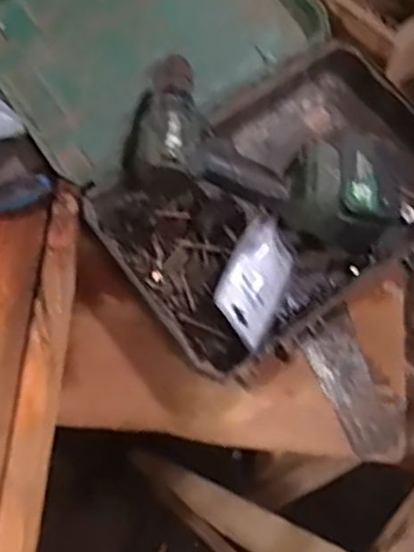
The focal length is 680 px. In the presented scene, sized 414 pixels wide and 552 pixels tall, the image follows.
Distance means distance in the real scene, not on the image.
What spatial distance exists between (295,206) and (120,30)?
30.8cm

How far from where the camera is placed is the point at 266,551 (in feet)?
2.506

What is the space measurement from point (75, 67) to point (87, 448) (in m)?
0.944

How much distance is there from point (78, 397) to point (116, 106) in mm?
324

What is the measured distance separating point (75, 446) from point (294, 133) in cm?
94.2

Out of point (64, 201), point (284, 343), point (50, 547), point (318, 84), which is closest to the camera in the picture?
point (284, 343)

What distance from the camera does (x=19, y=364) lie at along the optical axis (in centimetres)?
67.5

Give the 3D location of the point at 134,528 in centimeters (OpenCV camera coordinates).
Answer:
(-14.5, 50.3, 136.0)

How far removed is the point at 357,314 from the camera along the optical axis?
73.7 cm

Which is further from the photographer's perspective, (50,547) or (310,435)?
(50,547)

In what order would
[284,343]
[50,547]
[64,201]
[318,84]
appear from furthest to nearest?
[50,547] → [318,84] → [64,201] → [284,343]

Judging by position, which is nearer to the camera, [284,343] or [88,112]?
[284,343]

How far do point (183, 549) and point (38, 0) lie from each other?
1.009 meters

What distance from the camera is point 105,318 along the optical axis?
73.3 centimetres

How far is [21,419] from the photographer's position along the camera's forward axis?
64.8 centimetres

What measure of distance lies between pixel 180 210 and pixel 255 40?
0.743 ft

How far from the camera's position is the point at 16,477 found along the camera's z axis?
628 mm

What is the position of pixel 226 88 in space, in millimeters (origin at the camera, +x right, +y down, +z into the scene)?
(22, -222, 794)

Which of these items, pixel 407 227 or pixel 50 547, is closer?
pixel 407 227

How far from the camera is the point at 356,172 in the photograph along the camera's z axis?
696mm

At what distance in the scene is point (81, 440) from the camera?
1.475m

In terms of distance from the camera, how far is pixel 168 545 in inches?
52.02

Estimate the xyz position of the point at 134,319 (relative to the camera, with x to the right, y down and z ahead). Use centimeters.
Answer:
(-7.9, 4.7, 72.6)
